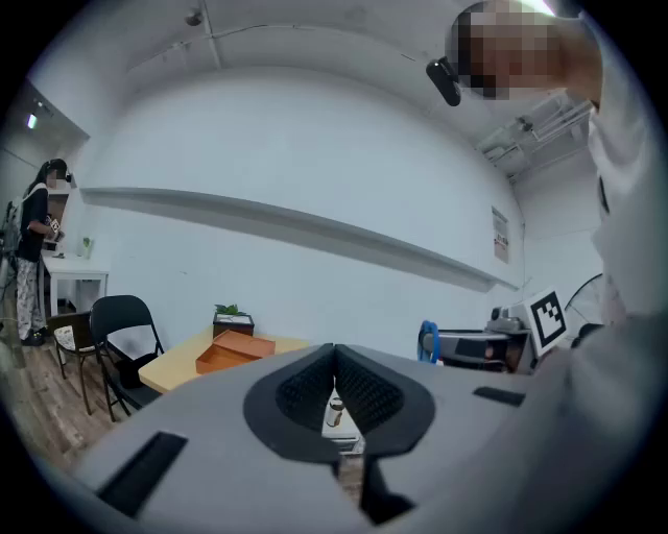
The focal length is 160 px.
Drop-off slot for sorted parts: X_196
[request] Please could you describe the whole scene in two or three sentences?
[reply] This is a wide, fisheye view of an indoor room with pale walls and a wood-look floor. A table with an open orange box and a small plant stands near the wall, with seating to its left. One person stands by a white table in the background, and another is close to the camera on the right with their face pixelated.
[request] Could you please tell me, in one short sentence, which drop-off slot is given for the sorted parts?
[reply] The drop-off slot for the sorted parts is X_196.
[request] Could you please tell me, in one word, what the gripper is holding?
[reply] Nothing
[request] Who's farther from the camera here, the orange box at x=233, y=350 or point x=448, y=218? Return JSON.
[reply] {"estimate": "point x=448, y=218"}
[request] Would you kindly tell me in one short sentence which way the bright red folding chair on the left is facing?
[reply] The folding chair on the left is black, not bright red.
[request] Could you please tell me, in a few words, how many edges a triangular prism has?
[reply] It has nine edges.
